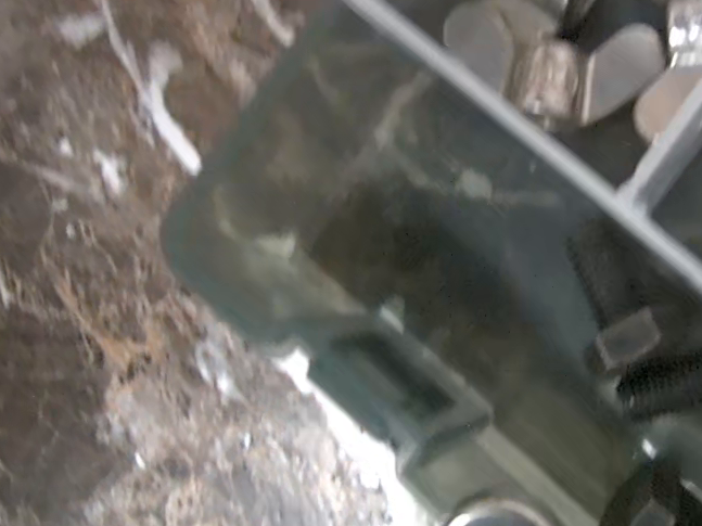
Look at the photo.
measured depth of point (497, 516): 9.1 centimeters
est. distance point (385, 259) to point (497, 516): 11.4 centimeters
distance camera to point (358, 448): 20.3 centimeters
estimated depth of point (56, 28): 25.0 centimeters
